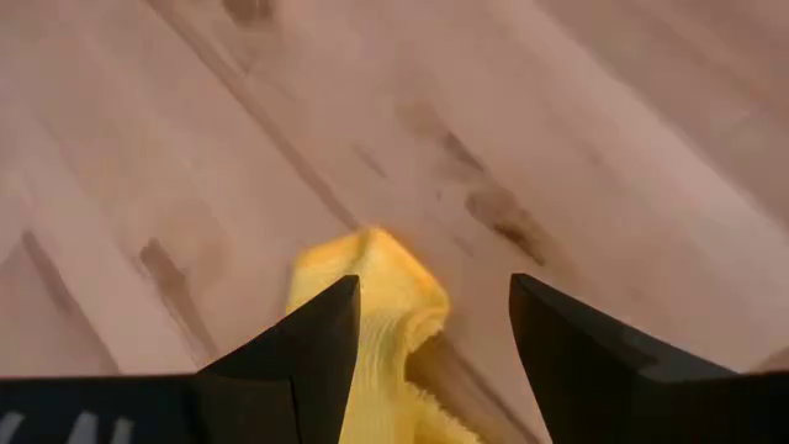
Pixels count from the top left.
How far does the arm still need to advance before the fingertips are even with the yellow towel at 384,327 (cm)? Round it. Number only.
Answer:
2
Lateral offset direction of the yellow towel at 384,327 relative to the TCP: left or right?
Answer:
left
